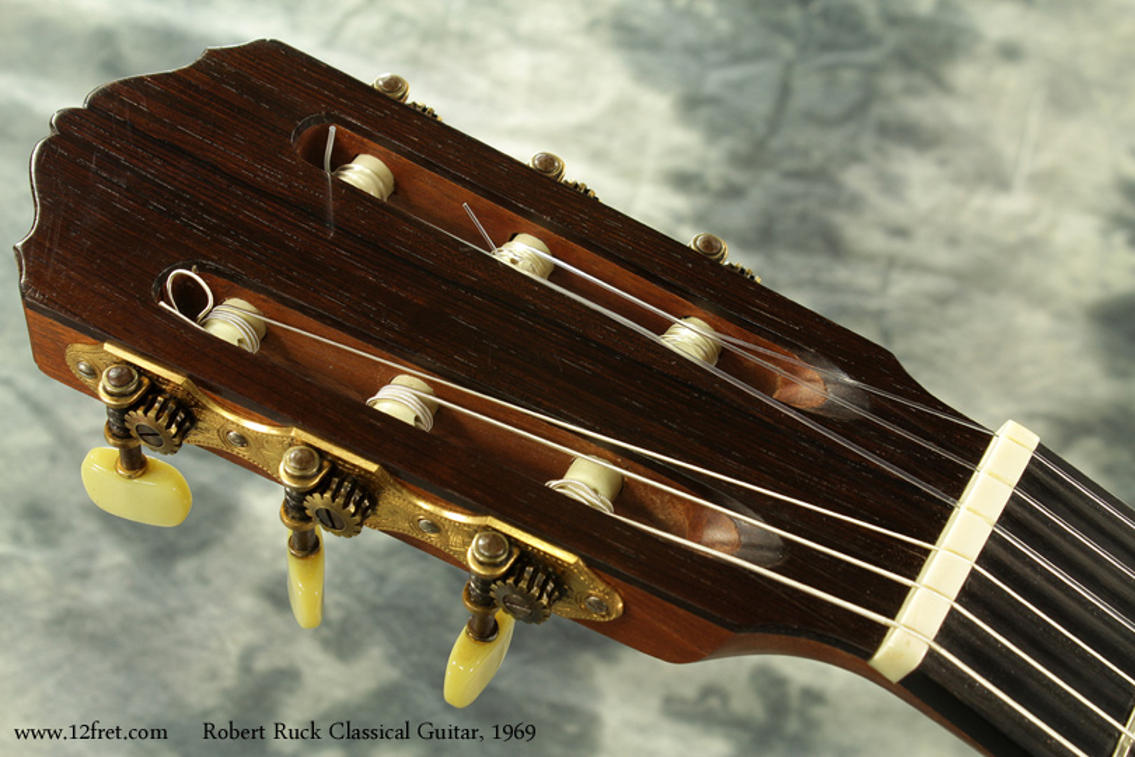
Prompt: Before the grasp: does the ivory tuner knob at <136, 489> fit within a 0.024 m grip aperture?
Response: Yes

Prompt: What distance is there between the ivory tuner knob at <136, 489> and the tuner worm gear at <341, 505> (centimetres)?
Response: About 4.5 cm.

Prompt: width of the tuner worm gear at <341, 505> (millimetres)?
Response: It's about 12 mm across.

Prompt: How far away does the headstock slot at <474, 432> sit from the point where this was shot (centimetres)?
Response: About 34.2 cm from the camera.

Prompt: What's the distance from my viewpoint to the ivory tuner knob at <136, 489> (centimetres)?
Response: It's about 33.9 cm away.

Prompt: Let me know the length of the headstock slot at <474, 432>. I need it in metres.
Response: Around 0.121 m, longest side.

